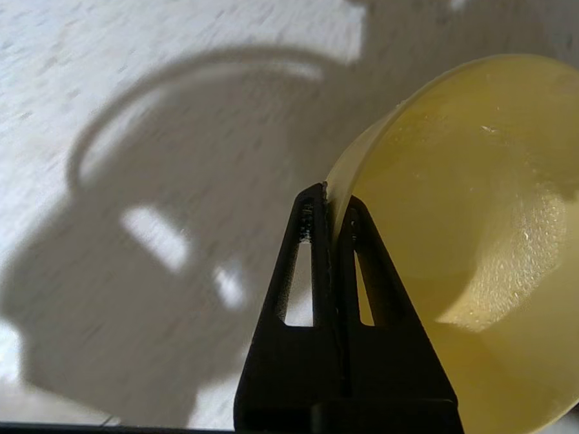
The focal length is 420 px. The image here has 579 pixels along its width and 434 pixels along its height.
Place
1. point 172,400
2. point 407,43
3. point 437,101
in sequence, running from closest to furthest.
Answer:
1. point 437,101
2. point 407,43
3. point 172,400

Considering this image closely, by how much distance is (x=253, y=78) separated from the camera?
0.181m

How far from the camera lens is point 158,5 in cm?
17.4

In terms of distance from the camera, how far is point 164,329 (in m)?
0.208

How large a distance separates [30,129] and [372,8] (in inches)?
6.29

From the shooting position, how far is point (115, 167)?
0.622ft

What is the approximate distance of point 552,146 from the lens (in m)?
0.155

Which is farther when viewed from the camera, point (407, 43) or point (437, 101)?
point (407, 43)

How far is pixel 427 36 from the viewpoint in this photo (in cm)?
17.9

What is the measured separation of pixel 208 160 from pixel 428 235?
100mm

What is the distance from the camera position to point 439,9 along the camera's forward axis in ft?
0.581

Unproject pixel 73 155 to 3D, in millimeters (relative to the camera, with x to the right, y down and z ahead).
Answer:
(-98, -28, 188)

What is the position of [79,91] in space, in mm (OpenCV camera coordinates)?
(-93, -55, 182)

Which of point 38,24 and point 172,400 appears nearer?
point 38,24

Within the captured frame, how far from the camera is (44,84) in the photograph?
0.181 meters

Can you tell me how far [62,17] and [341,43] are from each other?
0.119m

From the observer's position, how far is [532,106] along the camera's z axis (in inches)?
5.72

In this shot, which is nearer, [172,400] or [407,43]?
[407,43]

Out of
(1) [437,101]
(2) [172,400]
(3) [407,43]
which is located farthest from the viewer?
(2) [172,400]

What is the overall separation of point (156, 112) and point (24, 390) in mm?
164

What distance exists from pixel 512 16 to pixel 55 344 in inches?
10.41

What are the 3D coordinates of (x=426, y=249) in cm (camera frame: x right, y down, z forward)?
(5.6, 1.4, 17.1)

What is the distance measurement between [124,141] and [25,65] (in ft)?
0.173
